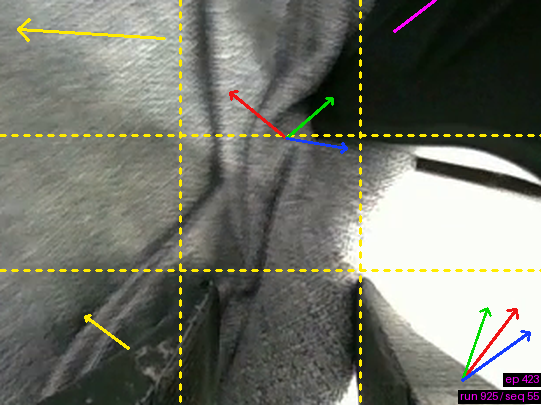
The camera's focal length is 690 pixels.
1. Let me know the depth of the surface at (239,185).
The camera is 14.0 cm from the surface at (239,185).
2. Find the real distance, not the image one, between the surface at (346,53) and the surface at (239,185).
I get 3.4 cm.
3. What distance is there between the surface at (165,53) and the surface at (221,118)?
~1.7 cm
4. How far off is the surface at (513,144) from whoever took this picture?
Approximately 9.1 cm.
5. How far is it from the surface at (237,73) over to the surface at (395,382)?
They're about 6.9 cm apart.
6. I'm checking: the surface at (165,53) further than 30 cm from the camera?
No
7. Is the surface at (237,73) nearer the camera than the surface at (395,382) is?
No
